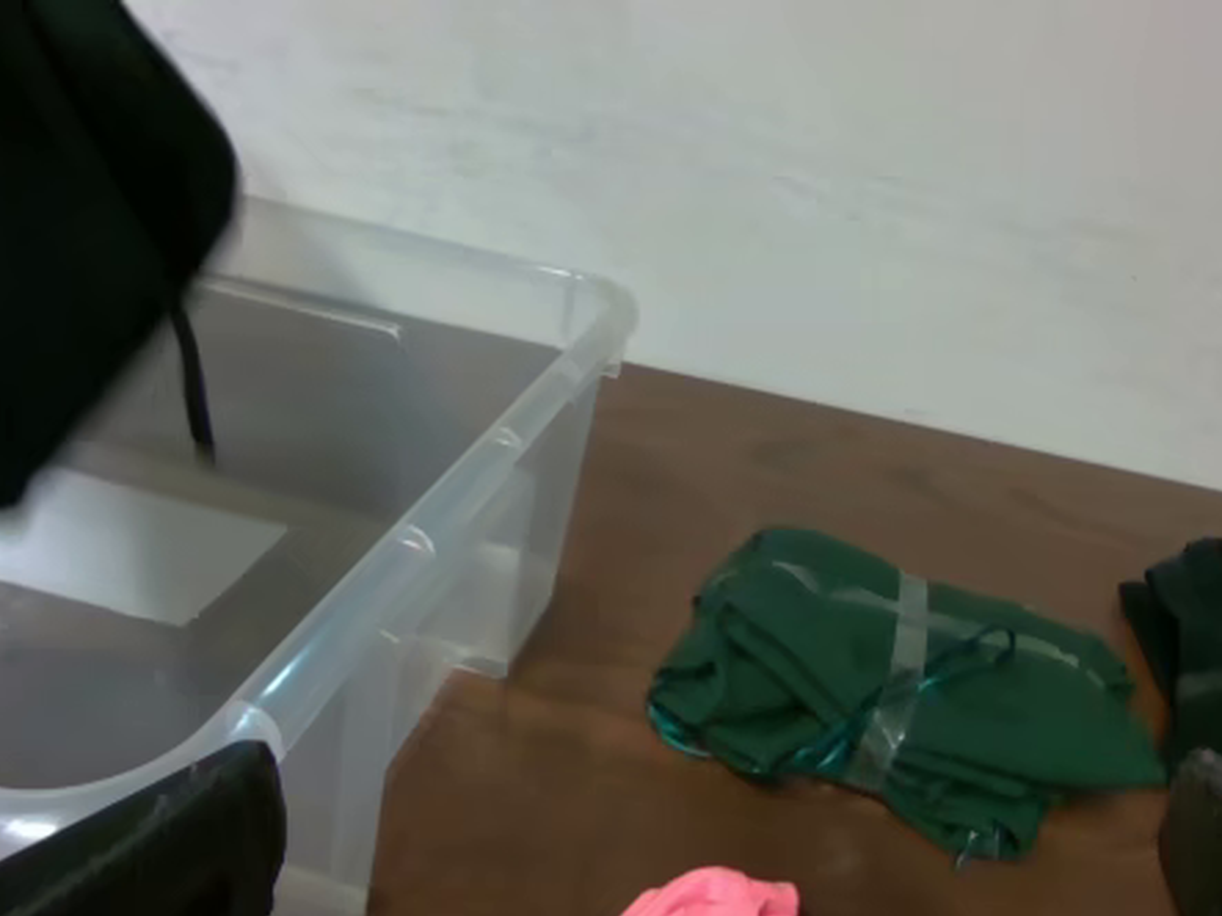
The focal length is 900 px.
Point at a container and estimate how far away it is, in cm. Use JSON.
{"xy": [191, 608], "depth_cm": 33.3}
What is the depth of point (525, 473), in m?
0.248
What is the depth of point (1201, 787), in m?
0.088
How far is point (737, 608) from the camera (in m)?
0.339
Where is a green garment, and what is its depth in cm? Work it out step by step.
Position in the image: (779, 677)
Edge pixels: (697, 622), (1136, 785)
Size in the image = sqrt((1136 - 697)^2 + (785 - 622)^2) = 468 px
Actual size ≈ 16.2 cm
Distance = focal length * actual size / size in the image = 900 * 16.2 / 468 = 31.2 cm
